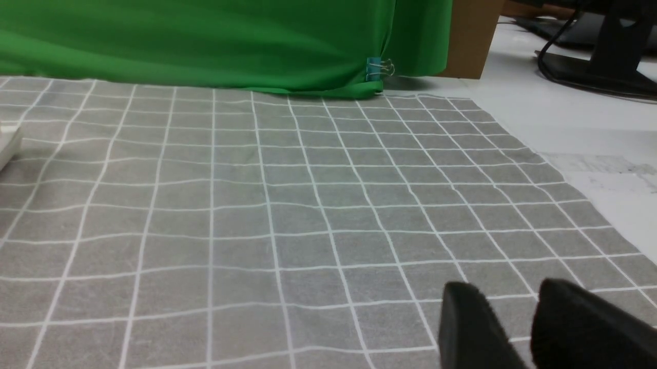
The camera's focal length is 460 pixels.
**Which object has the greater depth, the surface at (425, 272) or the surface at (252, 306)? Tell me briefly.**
I'd go with the surface at (425, 272).

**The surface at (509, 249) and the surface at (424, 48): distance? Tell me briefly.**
That's roughly 380 mm.

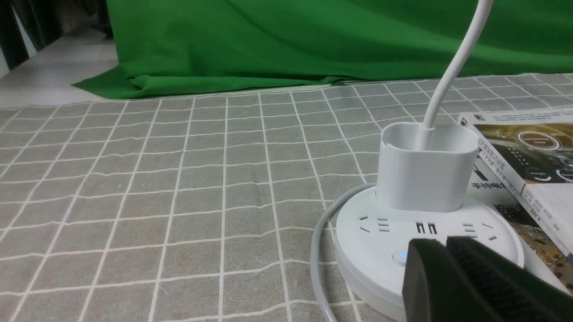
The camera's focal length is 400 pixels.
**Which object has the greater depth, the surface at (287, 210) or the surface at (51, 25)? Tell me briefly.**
I'd go with the surface at (51, 25).

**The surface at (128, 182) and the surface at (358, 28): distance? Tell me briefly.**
That's roughly 407 mm.

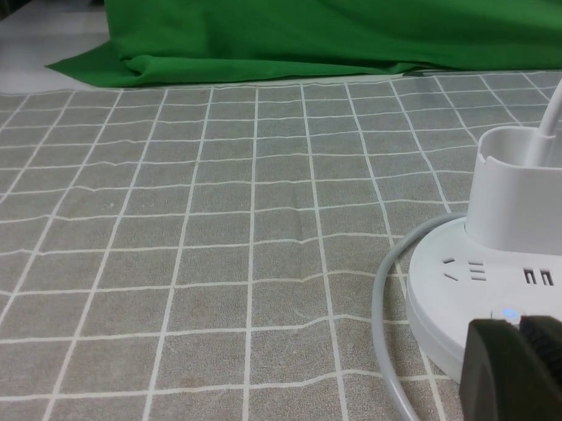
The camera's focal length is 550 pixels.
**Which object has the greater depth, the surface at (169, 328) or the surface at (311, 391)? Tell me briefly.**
I'd go with the surface at (169, 328).

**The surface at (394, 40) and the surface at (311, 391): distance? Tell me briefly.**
That's roughly 470 mm.

